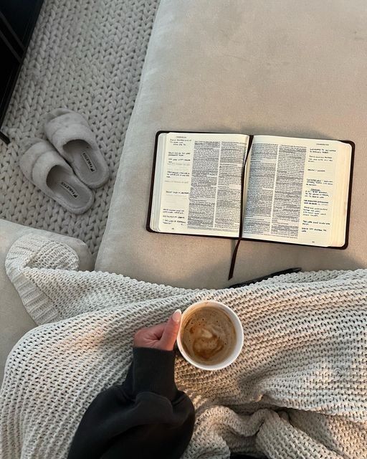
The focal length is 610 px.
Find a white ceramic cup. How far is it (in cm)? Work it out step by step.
Location: (236, 329)
Edges: (210, 300), (218, 369)
Apparent span = √((218 - 210)² + (369 - 300)²) = 69 px
Actual span ≈ 10.6 cm
Depth = focal length × actual span / apparent span = 610 × 10.6 / 69 = 93.7 cm
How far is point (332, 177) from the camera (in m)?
1.002
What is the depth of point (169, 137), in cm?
103.2
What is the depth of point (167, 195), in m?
1.023
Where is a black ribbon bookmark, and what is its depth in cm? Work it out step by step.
Location: (241, 213)
Edges: (229, 279), (251, 135)
Apparent span = √((251 - 229)² + (279 - 135)²) = 146 px
Actual span ≈ 23.8 cm
Depth = focal length × actual span / apparent span = 610 × 23.8 / 146 = 99.4 cm
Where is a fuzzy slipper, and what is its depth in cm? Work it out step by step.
Location: (77, 145)
Edges: (53, 110), (102, 184)
Apparent span = √((102 - 53)² + (184 - 110)²) = 89 px
Actual span ≈ 19.3 cm
Depth = focal length × actual span / apparent span = 610 × 19.3 / 89 = 132.3 cm
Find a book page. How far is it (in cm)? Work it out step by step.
Location: (290, 190)
Edges: (284, 240), (296, 138)
Apparent span = √((296 - 284)² + (240 - 138)²) = 103 px
Actual span ≈ 16.9 cm
Depth = focal length × actual span / apparent span = 610 × 16.9 / 103 = 100.1 cm
